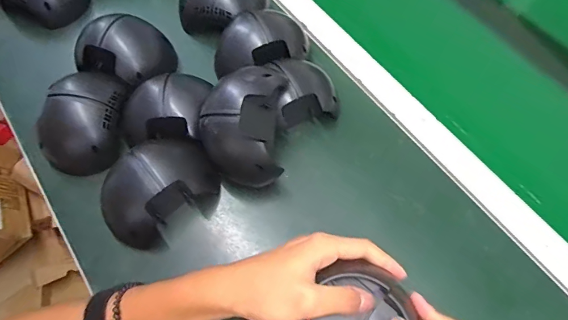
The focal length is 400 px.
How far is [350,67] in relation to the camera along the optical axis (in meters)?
0.544

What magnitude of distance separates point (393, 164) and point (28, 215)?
0.991 meters

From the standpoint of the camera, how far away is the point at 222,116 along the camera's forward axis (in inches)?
15.79

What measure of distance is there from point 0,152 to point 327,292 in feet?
3.599

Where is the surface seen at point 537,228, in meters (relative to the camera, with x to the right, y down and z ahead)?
(0.285, 0.076, 0.444)

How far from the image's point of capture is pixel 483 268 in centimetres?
42.5

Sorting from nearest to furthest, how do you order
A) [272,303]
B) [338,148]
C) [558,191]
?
[272,303] → [338,148] → [558,191]

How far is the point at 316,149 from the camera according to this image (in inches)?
19.39

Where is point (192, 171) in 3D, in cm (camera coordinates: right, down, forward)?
(-10.5, 1.4, 45.3)

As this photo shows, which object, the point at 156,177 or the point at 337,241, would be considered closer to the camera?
the point at 337,241

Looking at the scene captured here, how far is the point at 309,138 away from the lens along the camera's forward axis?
496mm

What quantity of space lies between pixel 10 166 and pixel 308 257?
1076mm

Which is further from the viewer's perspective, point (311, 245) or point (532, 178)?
point (532, 178)

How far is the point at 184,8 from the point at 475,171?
0.442 meters

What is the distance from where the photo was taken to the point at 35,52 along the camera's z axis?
56.2cm

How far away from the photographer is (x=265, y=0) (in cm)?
57.1

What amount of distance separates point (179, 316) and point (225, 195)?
6.52 inches

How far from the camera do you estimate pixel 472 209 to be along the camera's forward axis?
44.2 cm

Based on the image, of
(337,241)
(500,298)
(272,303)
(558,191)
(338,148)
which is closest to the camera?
(272,303)

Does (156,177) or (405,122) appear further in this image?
(405,122)

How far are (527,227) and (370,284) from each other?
224 millimetres

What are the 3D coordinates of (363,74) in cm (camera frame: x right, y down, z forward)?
(10.9, -11.8, 54.4)

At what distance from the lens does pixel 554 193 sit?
0.893 metres
